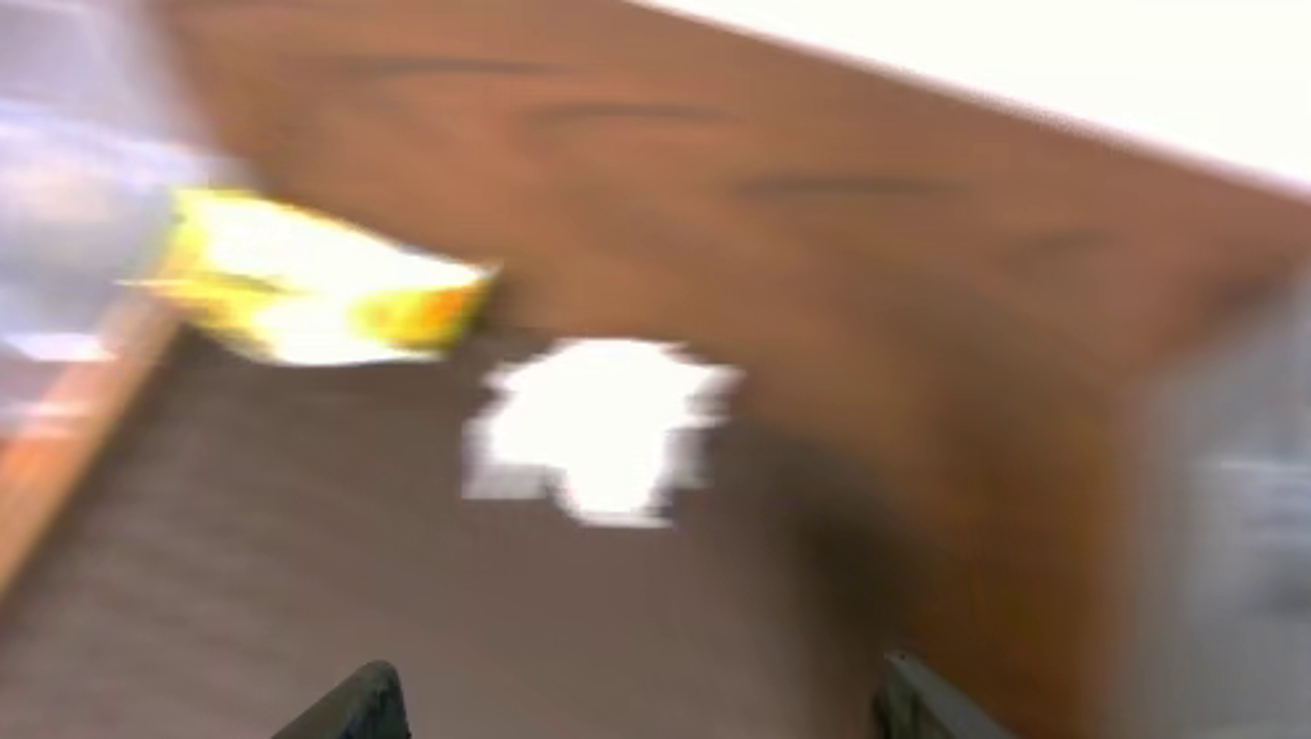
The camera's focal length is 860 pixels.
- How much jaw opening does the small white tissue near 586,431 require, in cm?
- 8.5cm
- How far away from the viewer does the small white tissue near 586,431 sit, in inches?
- 13.3in
